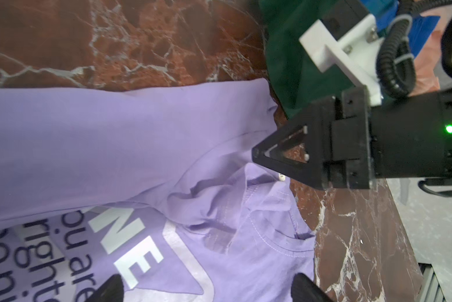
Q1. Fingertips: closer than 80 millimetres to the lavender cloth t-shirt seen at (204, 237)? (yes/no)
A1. no

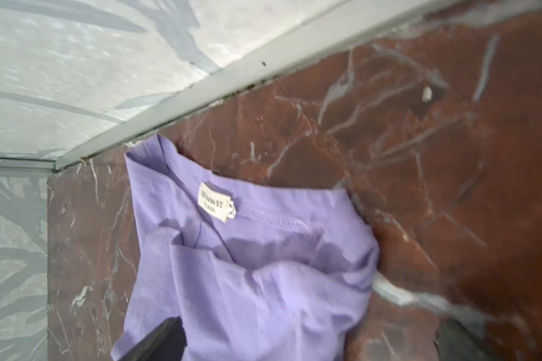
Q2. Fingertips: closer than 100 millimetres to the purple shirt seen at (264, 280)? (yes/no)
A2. yes

